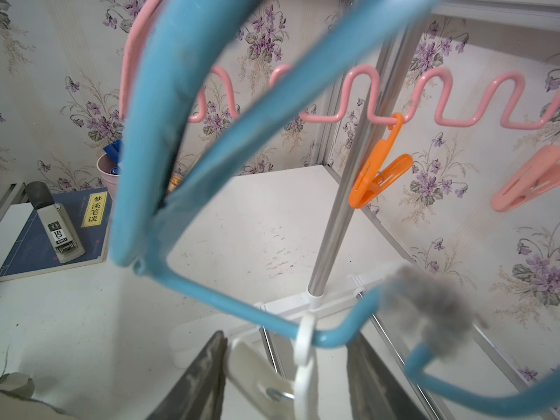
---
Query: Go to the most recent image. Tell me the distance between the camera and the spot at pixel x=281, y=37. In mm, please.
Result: 531 millimeters
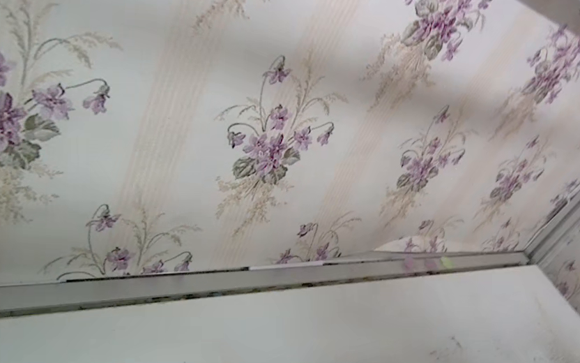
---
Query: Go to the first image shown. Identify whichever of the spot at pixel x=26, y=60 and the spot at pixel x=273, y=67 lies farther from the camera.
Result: the spot at pixel x=273, y=67
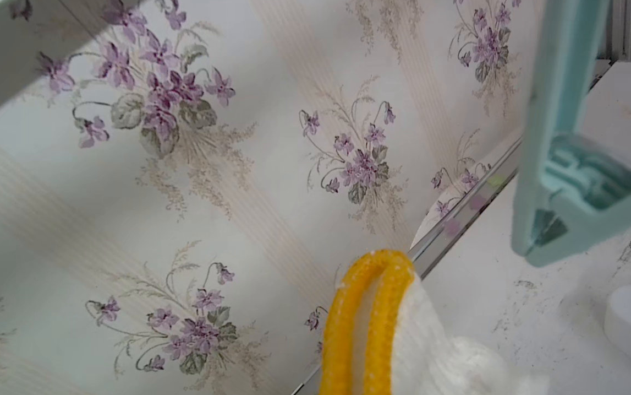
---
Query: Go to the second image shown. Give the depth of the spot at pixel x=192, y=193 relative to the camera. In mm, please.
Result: 434 millimeters
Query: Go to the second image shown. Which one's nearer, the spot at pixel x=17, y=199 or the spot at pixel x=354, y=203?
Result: the spot at pixel x=17, y=199
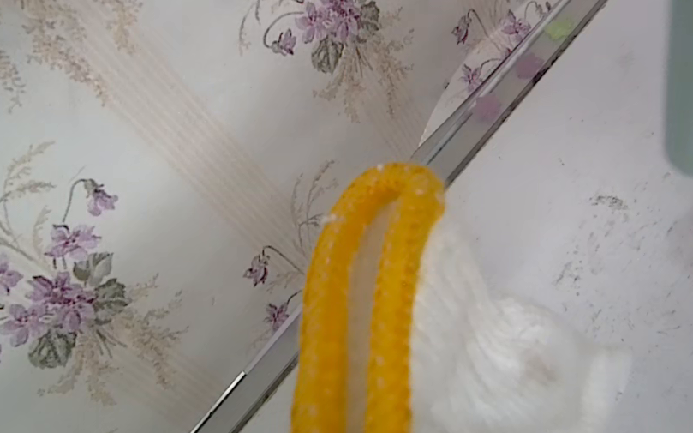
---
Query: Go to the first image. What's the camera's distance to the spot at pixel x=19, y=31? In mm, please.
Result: 388 millimeters
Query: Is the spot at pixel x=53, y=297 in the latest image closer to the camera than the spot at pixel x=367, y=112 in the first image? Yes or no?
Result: no
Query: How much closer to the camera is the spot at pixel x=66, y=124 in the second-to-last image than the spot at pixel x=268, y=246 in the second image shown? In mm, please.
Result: 242 millimeters
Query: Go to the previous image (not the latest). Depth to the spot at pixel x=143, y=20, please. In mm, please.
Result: 291 millimeters
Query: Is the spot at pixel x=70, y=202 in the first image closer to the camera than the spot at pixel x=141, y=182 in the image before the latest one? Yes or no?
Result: no
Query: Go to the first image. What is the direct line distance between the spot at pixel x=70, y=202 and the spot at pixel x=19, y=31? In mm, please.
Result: 271 millimeters
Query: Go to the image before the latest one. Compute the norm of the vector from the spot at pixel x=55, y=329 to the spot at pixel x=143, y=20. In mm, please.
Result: 226 millimeters
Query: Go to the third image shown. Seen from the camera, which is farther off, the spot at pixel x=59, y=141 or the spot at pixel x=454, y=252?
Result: the spot at pixel x=454, y=252
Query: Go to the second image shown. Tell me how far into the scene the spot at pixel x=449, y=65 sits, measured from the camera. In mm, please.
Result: 481 millimeters
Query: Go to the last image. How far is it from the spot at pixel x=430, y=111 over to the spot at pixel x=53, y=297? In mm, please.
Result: 284 millimeters
